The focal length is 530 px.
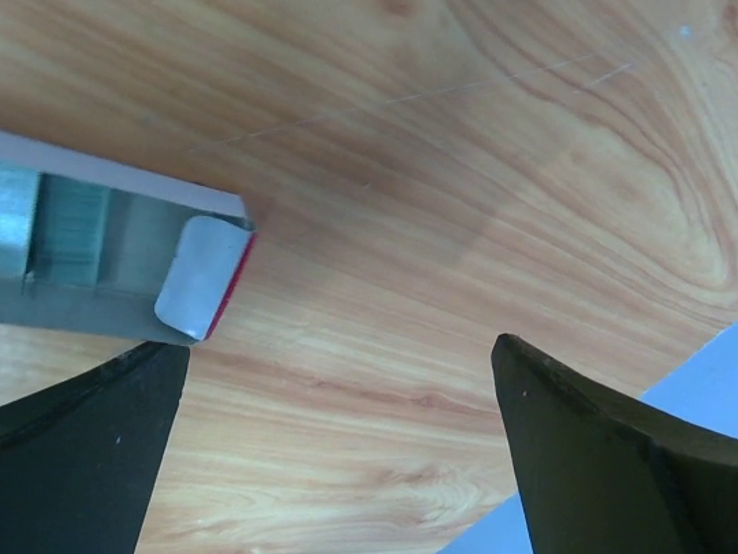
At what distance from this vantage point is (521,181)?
0.16m

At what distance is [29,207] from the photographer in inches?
4.17

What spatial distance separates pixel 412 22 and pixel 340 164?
0.119 feet

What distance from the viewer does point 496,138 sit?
14.3cm

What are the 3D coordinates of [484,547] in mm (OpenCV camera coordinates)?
(97, 228, 447)

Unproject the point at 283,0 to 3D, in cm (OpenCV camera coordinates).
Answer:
(-1.7, -5.3, 10.2)

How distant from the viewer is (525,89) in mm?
135

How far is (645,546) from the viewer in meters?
0.07

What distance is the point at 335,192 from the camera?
13.7cm

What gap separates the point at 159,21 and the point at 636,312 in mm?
217

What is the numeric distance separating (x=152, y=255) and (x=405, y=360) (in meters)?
0.10

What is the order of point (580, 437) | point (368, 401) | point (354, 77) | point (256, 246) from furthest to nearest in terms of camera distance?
point (368, 401)
point (256, 246)
point (354, 77)
point (580, 437)

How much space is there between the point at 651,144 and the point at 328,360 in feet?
0.41

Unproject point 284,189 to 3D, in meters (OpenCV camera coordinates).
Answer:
(-0.021, -0.022, 0.131)

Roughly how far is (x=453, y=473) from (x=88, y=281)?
0.738 feet

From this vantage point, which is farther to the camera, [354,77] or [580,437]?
[354,77]

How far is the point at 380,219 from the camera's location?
5.84 inches

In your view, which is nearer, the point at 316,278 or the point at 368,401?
the point at 316,278

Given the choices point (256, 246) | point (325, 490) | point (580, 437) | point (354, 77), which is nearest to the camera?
point (580, 437)

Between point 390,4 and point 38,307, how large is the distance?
10.2 cm

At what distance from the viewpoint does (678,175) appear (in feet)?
0.59

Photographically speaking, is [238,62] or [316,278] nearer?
[238,62]

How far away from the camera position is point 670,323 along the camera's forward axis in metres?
0.25
